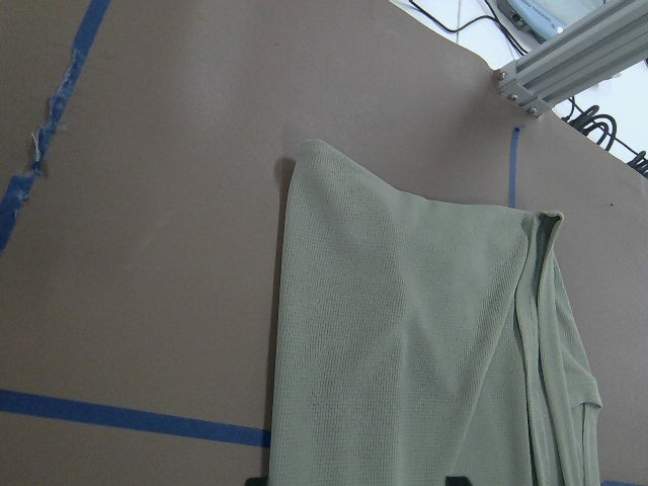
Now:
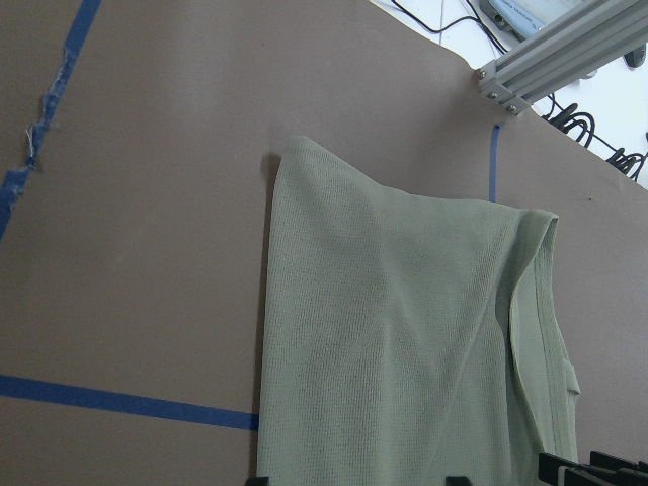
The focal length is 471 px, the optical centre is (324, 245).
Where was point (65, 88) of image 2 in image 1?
[73, 89]
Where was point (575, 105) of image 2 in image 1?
[596, 107]
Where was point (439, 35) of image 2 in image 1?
[456, 35]
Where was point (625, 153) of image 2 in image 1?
[646, 156]
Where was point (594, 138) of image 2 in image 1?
[616, 141]
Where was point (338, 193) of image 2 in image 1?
[354, 199]
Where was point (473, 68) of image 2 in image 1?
[492, 68]
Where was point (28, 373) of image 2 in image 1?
[32, 387]
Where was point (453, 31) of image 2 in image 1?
[470, 31]
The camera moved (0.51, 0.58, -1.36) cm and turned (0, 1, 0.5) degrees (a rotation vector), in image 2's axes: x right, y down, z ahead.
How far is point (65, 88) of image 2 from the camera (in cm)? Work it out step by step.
In image 1: (73, 89)
Lens distortion: small
Corrected for the turn = (73, 89) rotated by (0, -1, -0.5) degrees = (61, 90)
Parallax in x = 61 - 65 = -4 px, too small to triangulate
Depth by eye ≈ 29.3 cm
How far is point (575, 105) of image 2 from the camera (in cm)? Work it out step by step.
In image 1: (596, 107)
Lens distortion: small
Corrected for the turn = (596, 107) rotated by (0, -1, -0.5) degrees = (584, 106)
Parallax in x = 584 - 575 = 9 px, too small to triangulate
Depth by eye ≈ 68.4 cm
